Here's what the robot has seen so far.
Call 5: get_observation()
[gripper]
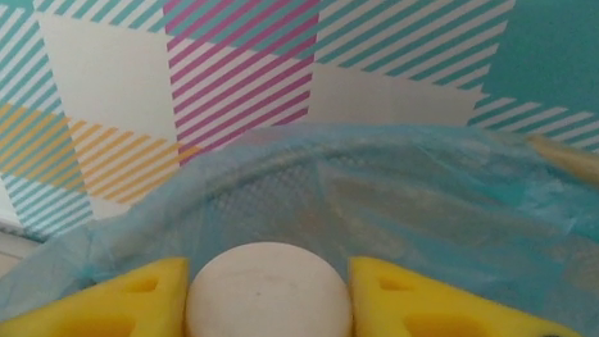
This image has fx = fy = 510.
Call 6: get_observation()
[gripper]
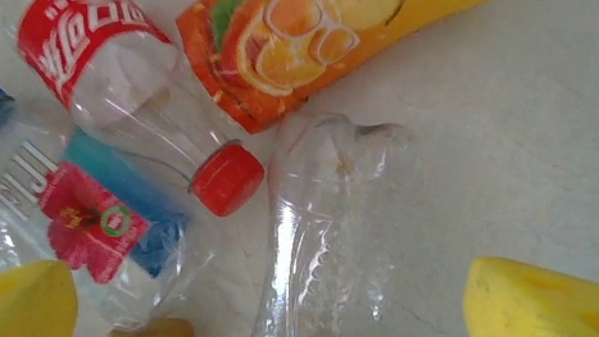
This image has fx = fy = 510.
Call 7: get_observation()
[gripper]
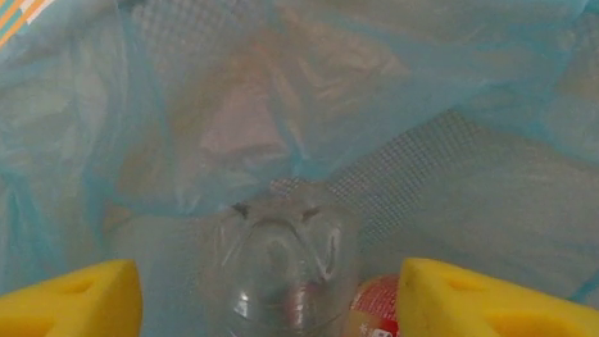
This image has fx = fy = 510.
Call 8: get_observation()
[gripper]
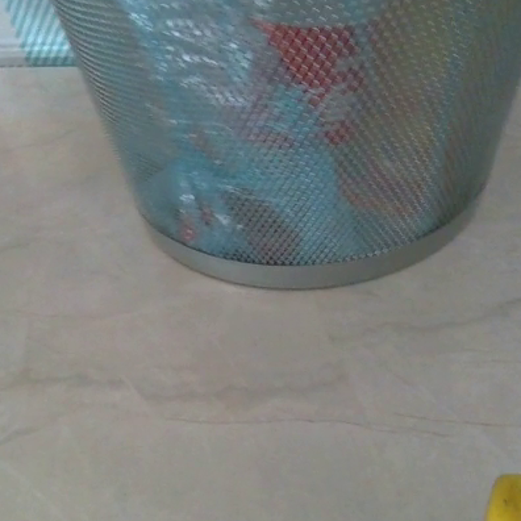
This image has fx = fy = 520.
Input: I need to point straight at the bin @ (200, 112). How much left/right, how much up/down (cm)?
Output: Left: 0.9 cm, up: 5.5 cm.
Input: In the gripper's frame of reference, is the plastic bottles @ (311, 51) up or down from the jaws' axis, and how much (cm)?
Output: Up: 7.4 cm.
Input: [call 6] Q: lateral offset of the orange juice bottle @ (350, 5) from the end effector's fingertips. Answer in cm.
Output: Right: 3.2 cm.
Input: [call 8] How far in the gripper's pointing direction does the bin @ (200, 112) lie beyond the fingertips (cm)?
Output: 12.8 cm.
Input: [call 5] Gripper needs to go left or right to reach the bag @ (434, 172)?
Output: Right.
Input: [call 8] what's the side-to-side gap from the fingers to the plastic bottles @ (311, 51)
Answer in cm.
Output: Right: 2.6 cm.
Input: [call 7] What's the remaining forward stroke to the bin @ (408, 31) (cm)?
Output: 6.1 cm.
